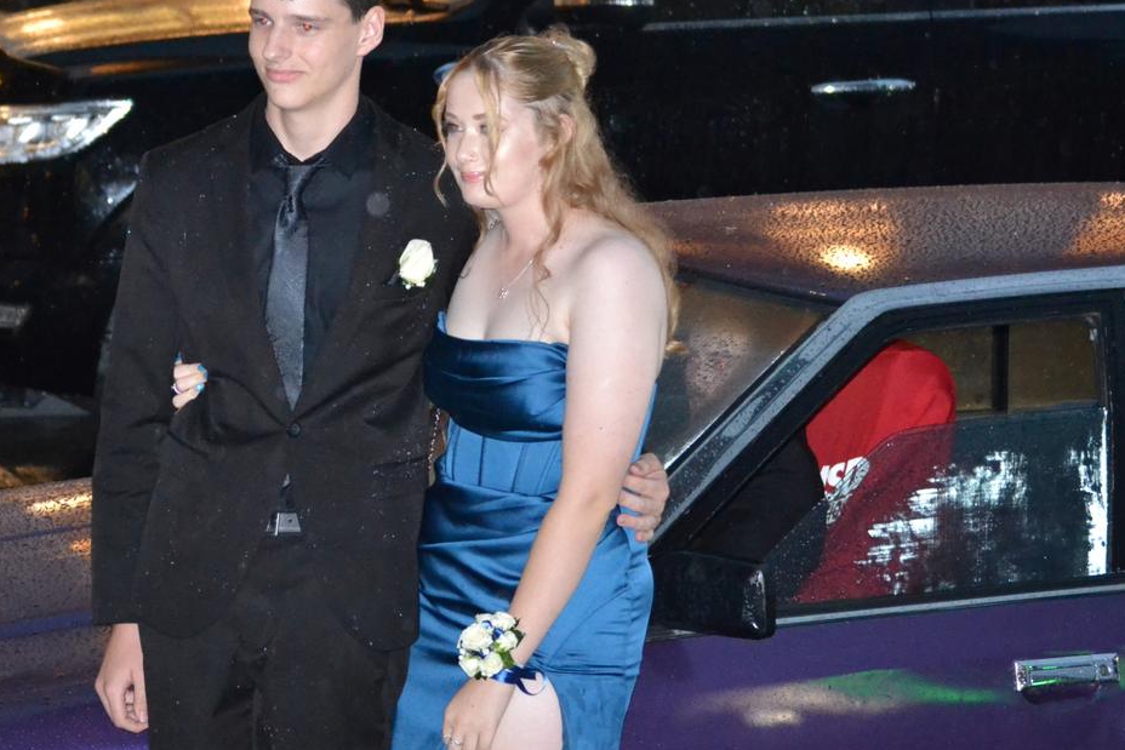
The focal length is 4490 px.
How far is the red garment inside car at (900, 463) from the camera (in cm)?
627.0
